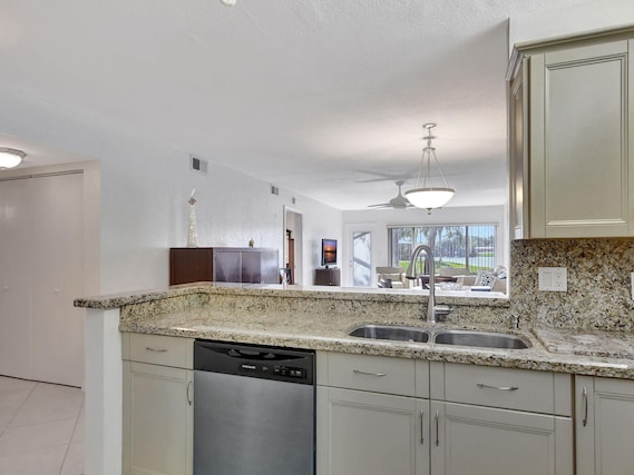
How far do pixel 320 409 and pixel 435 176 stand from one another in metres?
4.94

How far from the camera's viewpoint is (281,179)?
19.9 ft

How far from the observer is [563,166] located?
1620 mm

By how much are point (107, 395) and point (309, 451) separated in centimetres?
105

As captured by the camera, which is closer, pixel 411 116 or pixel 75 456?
pixel 75 456

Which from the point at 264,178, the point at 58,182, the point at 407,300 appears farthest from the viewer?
the point at 264,178

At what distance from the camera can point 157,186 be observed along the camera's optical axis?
395 cm

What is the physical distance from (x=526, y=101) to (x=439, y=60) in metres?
0.86

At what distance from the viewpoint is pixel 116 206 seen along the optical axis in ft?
11.4

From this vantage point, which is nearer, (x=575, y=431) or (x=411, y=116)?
(x=575, y=431)

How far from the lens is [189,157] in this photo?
14.6 feet

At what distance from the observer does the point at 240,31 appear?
205cm

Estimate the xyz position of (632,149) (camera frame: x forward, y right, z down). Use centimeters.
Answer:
(153, 122, -34)

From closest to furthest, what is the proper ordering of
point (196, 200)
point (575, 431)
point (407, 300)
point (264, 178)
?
point (575, 431) → point (407, 300) → point (196, 200) → point (264, 178)

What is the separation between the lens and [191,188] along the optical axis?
175 inches

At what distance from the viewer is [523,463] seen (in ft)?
4.53

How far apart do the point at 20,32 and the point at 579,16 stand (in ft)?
9.16

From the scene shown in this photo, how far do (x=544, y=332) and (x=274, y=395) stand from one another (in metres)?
1.23

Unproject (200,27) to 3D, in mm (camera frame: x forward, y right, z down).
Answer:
(2000, -599, -1078)

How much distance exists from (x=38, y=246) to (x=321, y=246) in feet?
18.8

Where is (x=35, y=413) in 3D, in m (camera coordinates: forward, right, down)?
(3.06, -2.21, 1.38)

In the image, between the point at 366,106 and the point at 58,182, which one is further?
the point at 58,182

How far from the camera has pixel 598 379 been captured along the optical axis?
1300 millimetres
